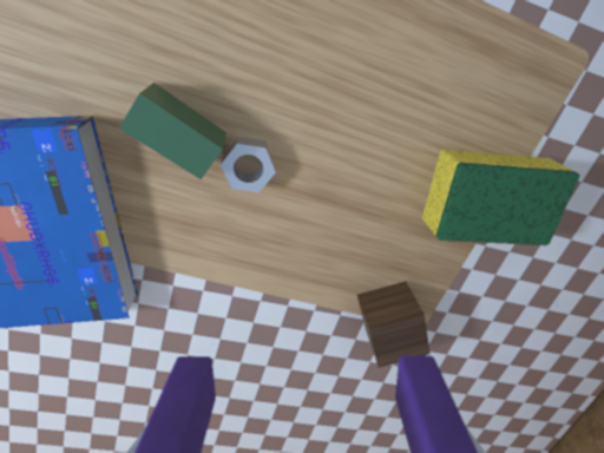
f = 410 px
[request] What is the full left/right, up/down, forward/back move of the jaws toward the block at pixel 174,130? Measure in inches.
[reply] 3.0 in left, 1.8 in up, 6.1 in forward
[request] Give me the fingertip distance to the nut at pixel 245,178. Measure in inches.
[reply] 7.8 in
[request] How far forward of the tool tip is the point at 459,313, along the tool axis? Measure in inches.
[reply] 9.5 in
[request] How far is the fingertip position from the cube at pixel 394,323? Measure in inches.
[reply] 8.8 in
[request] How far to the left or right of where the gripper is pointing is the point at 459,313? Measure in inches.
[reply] 5.6 in right
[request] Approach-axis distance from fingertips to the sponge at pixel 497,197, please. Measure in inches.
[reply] 7.4 in
